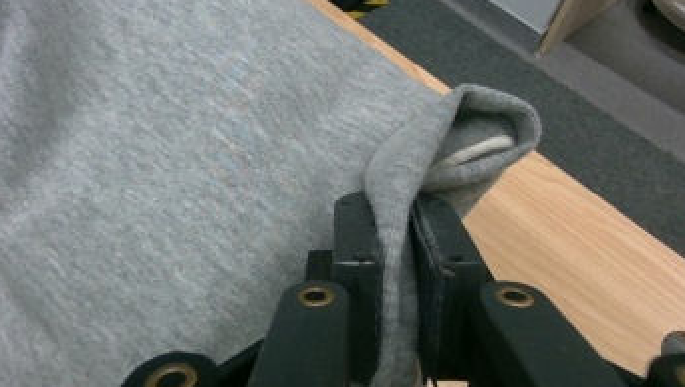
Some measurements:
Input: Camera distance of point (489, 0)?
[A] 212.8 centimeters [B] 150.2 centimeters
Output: B
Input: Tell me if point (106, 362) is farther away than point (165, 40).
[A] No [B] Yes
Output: A
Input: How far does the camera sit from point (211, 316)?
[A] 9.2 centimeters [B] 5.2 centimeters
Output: A
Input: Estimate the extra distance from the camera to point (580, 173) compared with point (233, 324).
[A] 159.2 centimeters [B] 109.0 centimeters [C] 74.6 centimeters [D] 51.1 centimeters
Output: B
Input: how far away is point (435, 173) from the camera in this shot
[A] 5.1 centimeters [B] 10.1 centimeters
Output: B
